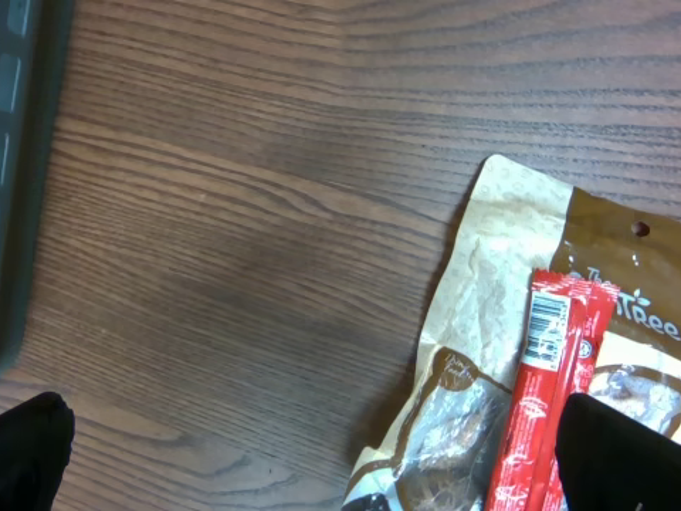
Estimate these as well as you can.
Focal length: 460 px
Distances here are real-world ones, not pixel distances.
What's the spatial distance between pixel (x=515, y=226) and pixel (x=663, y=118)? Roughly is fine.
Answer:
87 mm
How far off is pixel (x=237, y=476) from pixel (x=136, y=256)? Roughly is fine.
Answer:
145 mm
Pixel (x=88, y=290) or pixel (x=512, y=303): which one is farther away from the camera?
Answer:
pixel (x=88, y=290)
